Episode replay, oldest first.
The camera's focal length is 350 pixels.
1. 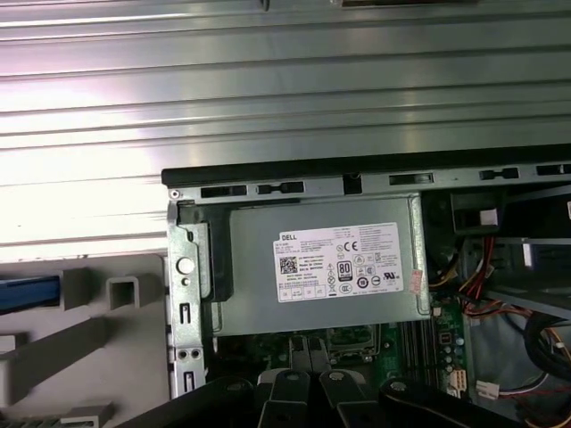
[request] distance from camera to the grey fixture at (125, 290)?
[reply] Approximately 34.1 cm.
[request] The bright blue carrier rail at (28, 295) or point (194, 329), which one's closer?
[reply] Point (194, 329).
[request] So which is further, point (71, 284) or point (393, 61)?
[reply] Point (393, 61).
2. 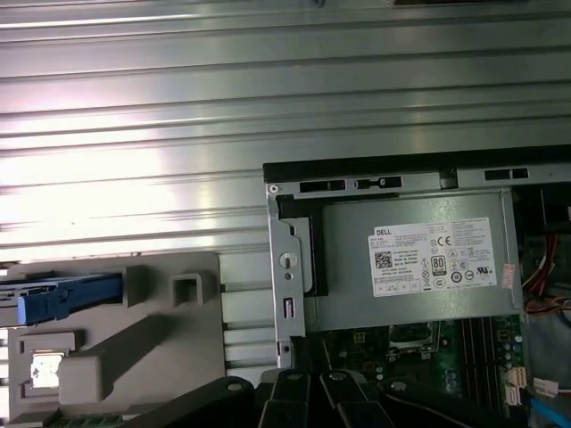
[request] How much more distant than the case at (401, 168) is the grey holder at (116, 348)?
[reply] Approximately 4.5 cm.
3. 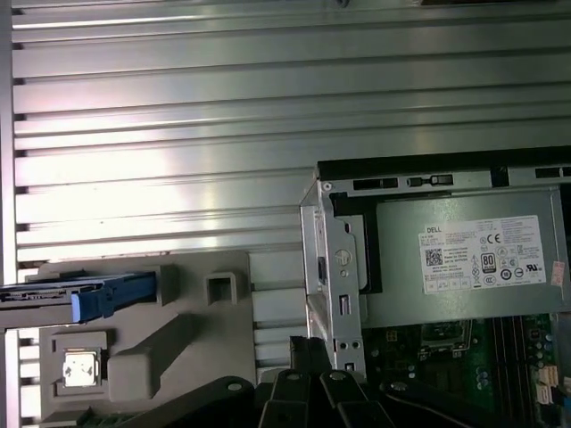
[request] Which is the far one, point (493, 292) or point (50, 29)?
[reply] Point (50, 29).
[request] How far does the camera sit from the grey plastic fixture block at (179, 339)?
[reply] Approximately 31.7 cm.
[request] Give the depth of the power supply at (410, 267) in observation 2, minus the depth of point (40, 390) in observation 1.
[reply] -13.7 cm.
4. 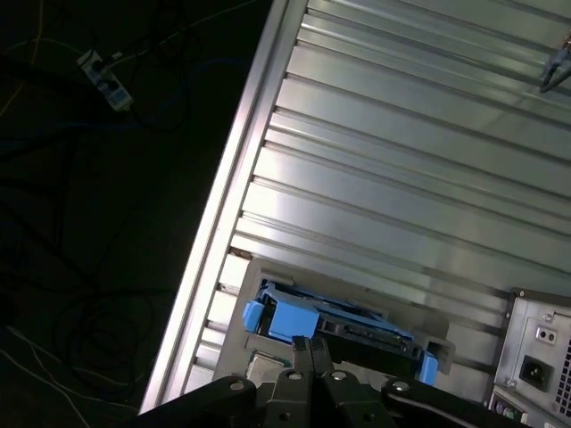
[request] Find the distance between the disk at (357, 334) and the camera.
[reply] Approximately 21.5 cm.
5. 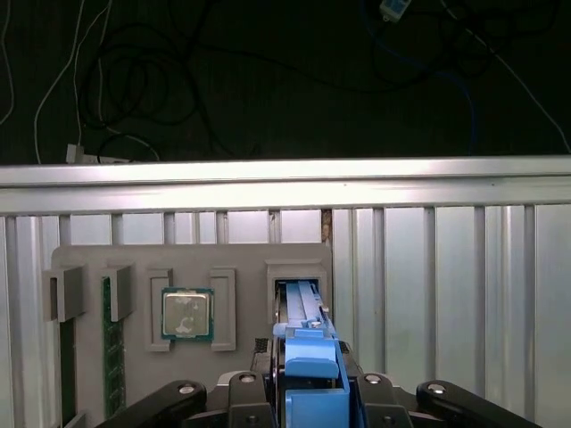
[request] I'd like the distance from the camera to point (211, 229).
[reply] Approximately 26.7 cm.
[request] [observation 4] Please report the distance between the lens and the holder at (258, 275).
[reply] Approximately 35.2 cm.
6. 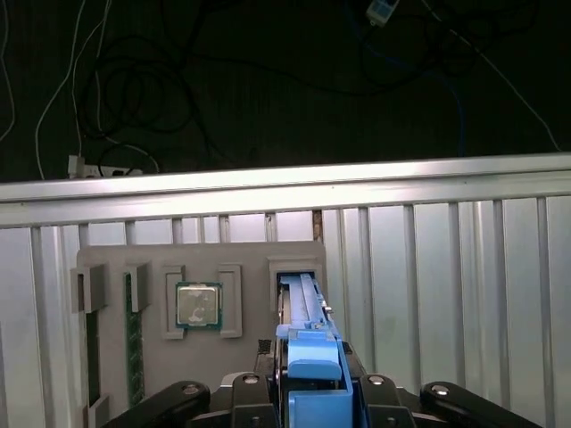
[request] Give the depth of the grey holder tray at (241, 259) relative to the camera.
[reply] Approximately 29.3 cm.
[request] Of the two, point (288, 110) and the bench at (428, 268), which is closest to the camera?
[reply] The bench at (428, 268).
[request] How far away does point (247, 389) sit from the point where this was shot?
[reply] Approximately 10.3 cm.
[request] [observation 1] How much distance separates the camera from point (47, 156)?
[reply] Approximately 37.4 cm.
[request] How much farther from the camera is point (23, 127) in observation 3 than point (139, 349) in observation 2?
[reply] 7.2 cm.
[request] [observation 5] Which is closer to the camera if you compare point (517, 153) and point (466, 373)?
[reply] Point (466, 373).
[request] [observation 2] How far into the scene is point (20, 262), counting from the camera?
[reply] Approximately 36.9 cm.
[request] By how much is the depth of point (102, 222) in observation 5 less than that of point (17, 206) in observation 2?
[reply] 10.5 cm.
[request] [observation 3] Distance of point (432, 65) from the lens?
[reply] Approximately 38.9 cm.
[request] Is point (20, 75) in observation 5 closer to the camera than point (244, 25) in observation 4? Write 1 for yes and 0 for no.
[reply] 1
